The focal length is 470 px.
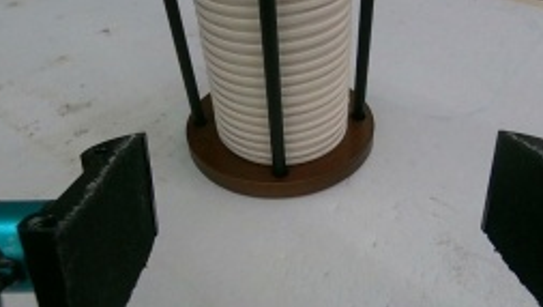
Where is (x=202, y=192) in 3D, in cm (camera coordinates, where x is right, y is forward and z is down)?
(-3.6, 24.3, 2.0)

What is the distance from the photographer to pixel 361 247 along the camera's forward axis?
209mm

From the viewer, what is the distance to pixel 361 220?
222mm

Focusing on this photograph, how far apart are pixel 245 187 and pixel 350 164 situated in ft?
0.182

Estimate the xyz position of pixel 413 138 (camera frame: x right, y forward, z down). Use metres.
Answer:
(0.082, 0.269, -0.008)

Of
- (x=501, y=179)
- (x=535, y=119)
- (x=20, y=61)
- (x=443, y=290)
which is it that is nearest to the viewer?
(x=501, y=179)

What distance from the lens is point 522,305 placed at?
0.597ft

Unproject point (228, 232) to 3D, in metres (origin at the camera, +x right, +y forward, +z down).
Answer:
(-0.020, 0.220, 0.038)

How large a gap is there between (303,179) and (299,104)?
0.038 meters

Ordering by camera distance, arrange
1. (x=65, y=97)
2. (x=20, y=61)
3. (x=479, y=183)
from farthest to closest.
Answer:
(x=20, y=61)
(x=65, y=97)
(x=479, y=183)

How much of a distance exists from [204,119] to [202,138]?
0.014m

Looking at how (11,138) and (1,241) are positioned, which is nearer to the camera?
(1,241)

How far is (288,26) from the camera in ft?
0.639

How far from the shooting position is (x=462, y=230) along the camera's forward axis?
0.701 ft

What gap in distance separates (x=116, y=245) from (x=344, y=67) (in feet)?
0.540

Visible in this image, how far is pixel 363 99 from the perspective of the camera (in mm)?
261

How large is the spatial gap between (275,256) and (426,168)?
0.322ft

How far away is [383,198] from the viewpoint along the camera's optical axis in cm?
23.3

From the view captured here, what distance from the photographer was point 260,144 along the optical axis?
9.15 inches

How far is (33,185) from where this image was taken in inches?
9.98

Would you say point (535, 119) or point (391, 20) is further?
point (391, 20)

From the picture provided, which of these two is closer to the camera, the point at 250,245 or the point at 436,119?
the point at 250,245
